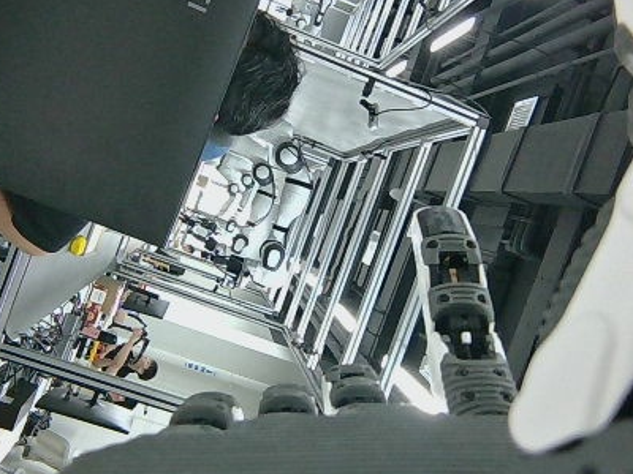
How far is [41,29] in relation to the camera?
25.94 inches

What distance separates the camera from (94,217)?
26.26 inches

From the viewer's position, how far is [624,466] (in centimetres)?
7.1

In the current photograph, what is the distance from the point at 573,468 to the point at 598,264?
2.4 centimetres

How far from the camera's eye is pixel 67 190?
66.5 cm

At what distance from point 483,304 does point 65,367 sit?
2245 millimetres

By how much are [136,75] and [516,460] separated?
63.2cm

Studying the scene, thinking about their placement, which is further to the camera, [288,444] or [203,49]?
[203,49]

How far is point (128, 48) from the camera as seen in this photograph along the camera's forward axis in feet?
2.166

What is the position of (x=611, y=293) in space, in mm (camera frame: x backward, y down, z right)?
(-83, 6, 33)

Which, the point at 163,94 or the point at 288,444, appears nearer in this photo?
the point at 288,444

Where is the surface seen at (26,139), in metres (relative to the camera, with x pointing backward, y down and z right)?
(-0.664, -0.089, -0.264)

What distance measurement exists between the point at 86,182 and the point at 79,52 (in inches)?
4.62

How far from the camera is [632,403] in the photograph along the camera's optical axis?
0.076 m

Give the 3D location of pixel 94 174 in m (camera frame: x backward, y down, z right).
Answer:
(-0.665, -0.057, -0.202)

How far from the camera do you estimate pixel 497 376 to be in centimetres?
18.0

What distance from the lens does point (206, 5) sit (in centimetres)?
66.4

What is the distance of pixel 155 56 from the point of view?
0.661 metres

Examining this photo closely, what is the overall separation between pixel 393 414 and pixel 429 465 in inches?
0.55
